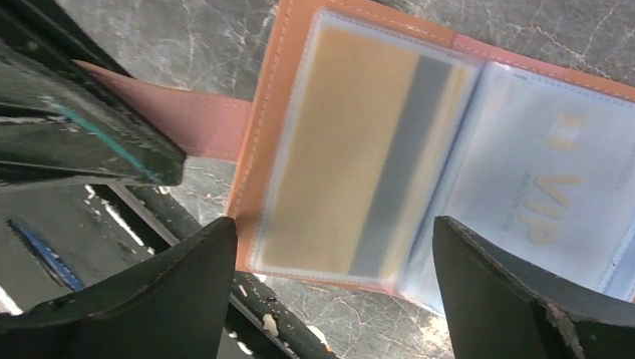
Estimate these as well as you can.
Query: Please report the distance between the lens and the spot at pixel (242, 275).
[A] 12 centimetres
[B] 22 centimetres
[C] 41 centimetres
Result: [B]
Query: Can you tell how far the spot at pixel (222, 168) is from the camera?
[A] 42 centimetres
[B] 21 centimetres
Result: [B]
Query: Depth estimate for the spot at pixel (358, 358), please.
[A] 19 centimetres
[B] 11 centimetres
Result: [A]
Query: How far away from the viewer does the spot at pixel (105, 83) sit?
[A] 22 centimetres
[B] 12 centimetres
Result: [B]
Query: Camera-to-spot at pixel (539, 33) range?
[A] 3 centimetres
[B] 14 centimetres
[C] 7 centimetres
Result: [B]
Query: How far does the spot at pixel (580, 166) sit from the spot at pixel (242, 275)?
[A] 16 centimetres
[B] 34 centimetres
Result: [A]
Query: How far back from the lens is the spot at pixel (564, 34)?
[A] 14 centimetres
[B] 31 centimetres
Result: [A]
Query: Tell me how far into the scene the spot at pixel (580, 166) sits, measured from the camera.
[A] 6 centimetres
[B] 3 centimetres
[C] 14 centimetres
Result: [C]
